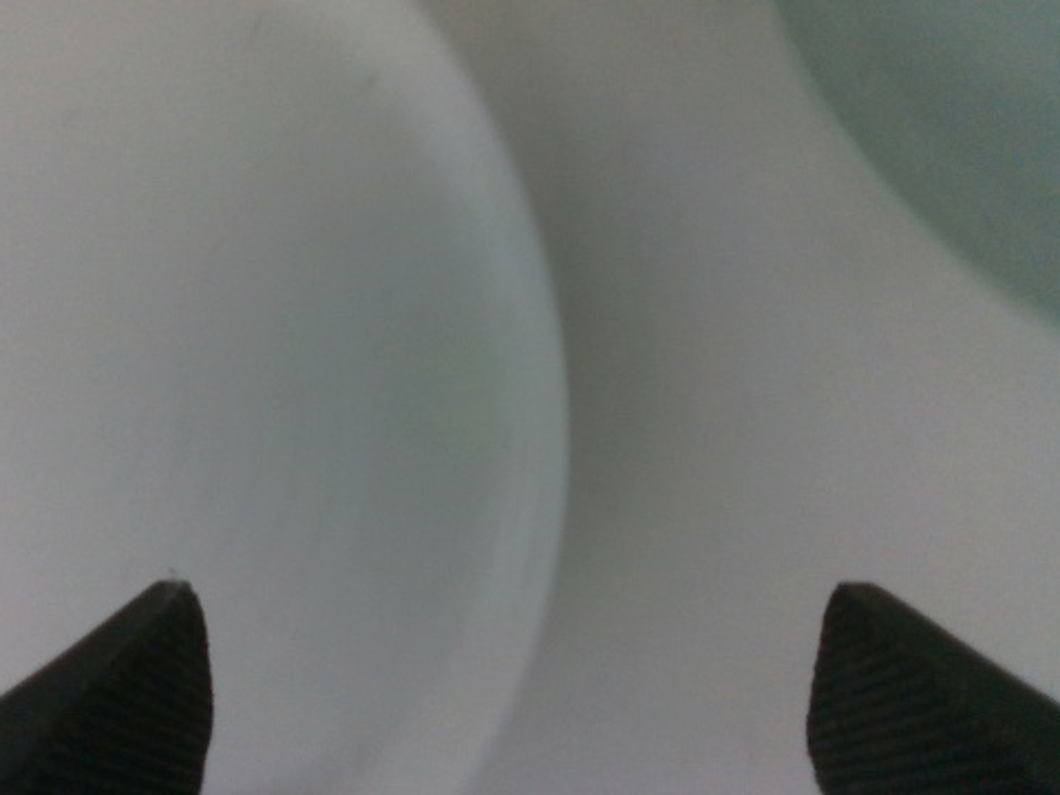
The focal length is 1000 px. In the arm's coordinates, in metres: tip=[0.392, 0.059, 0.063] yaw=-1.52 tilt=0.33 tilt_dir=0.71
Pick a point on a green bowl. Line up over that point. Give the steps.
Green bowl: at (1008, 153)
Spot straight below the gripper: (565, 535)
Offset right in the picture ≈ 0.071 m
Offset up in the picture ≈ 0.068 m
Picture right, in the arm's axes = (cos(yaw), sin(yaw)) = (cos(-1.52), sin(-1.52)) = (0.051, -0.999)
Picture up, in the arm's axes = (-sin(yaw), cos(yaw)) = (0.999, 0.051)
Move = offset right * picture right + offset up * picture up = 0.071 * (0.051, -0.999) + 0.068 * (0.999, 0.051) = (0.072, -0.067) m
Target = tip + move = (0.392, 0.059) + (0.072, -0.067) = (0.464, -0.008) m
Length of the move = sqrt(0.072^2 + (-0.067)^2) = 0.098 m
Lined up already (within 0.02 m)? 0.098 >= 0.02, so no
